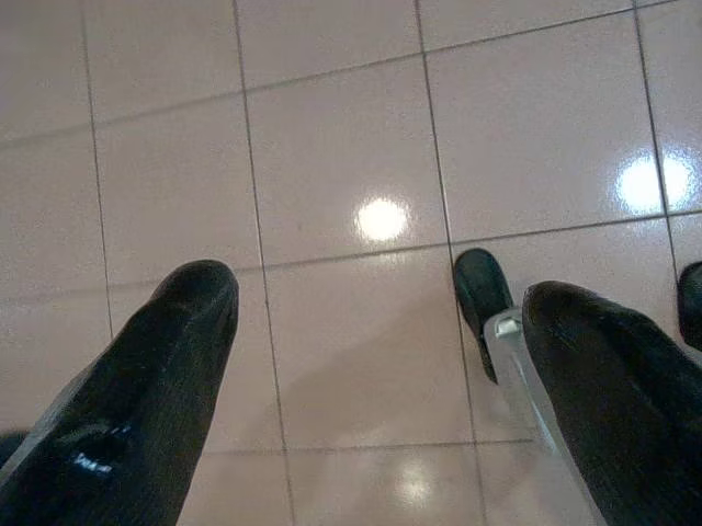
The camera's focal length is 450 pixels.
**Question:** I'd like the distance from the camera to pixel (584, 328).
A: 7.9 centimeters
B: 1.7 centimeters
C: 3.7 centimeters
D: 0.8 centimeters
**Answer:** A

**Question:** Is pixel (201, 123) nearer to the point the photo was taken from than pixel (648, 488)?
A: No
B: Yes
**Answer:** A

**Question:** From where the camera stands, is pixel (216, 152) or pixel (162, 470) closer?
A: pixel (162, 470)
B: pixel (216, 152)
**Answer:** A

